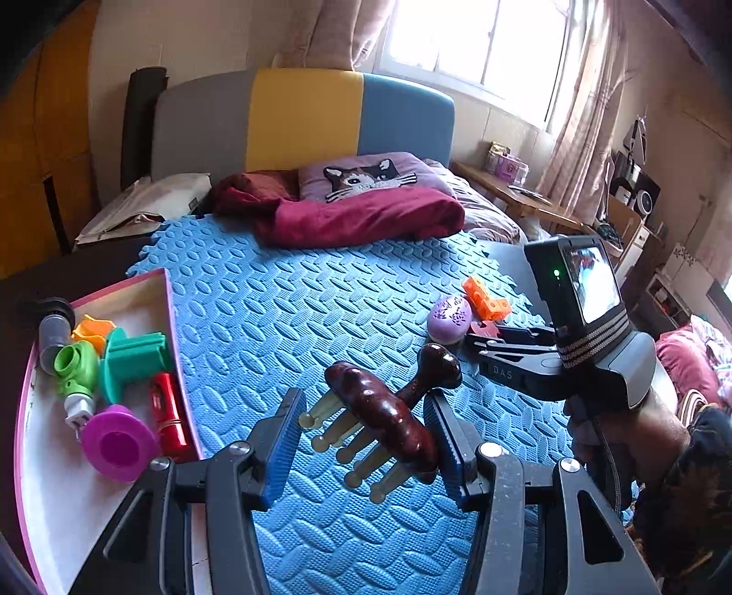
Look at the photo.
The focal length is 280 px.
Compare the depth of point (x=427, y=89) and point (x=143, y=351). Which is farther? point (x=427, y=89)
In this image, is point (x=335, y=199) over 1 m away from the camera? no
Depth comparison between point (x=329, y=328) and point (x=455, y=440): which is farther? point (x=329, y=328)
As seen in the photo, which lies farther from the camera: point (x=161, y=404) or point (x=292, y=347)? point (x=292, y=347)
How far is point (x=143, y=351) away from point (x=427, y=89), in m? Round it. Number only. 1.13
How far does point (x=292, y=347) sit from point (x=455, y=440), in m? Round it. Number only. 0.18
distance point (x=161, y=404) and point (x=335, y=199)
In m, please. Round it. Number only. 0.63
